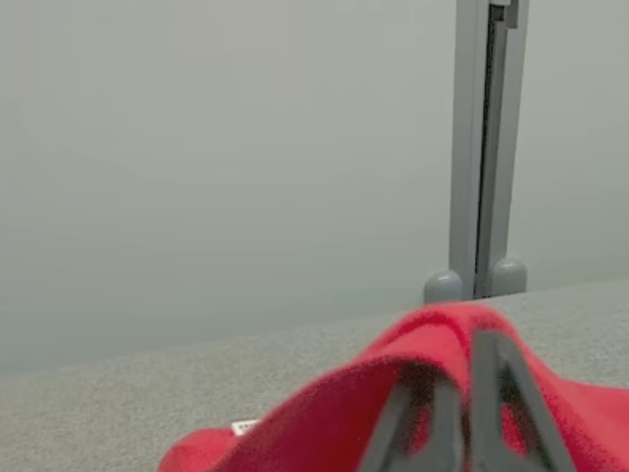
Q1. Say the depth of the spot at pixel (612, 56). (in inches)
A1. About 26.7 in.

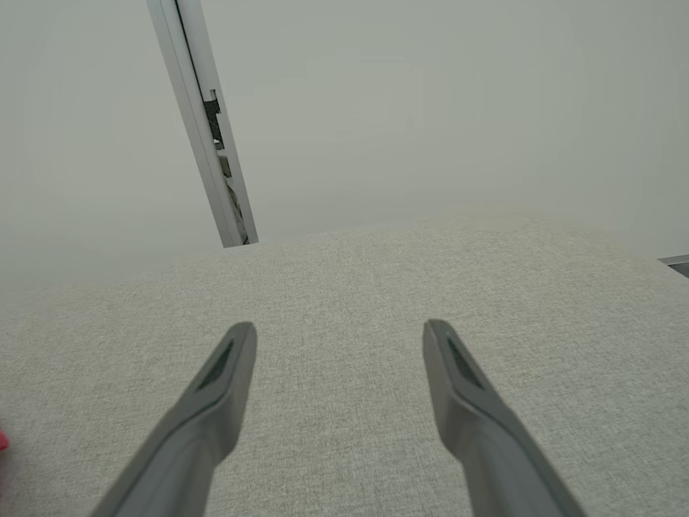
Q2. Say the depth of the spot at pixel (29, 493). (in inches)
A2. About 7.7 in.

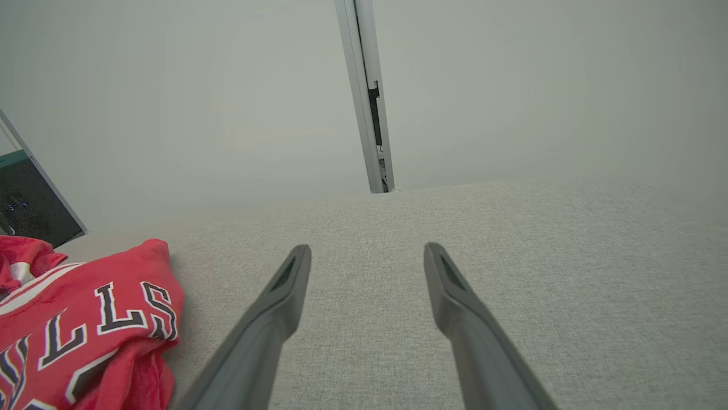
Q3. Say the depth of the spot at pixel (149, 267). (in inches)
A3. About 9.6 in.

